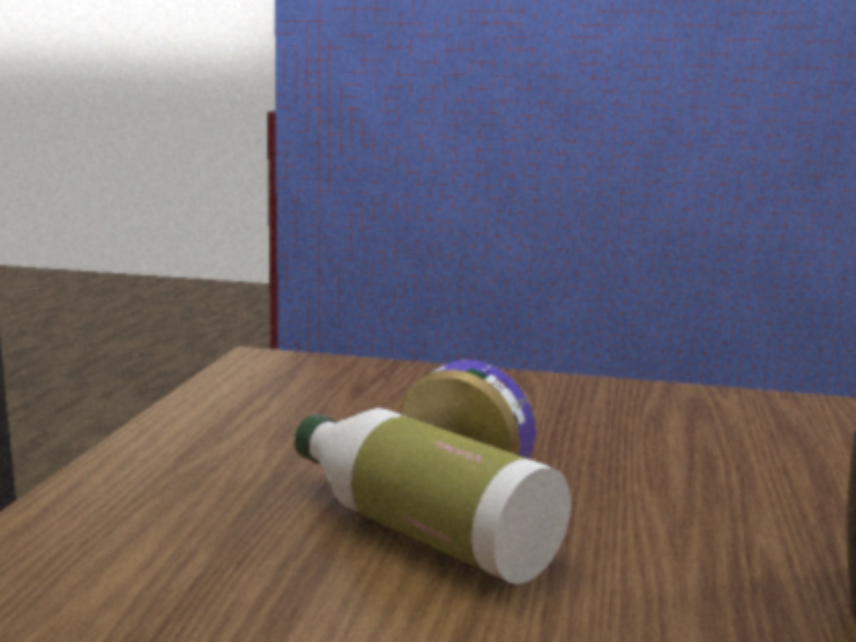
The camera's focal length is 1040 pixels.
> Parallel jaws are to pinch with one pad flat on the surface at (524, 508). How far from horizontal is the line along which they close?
Approximately 0°
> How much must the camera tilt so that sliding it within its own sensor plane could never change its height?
Approximately 76°
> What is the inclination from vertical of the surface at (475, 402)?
Approximately 1°
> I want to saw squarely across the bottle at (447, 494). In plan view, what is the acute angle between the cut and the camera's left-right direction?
Approximately 47°
